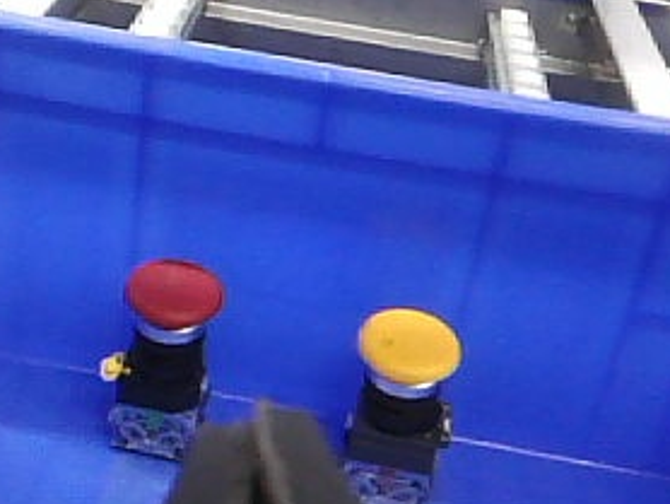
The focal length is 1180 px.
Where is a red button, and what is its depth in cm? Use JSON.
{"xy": [174, 300], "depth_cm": 43.3}
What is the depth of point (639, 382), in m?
0.464
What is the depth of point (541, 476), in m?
0.476
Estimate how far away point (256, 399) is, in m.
0.492
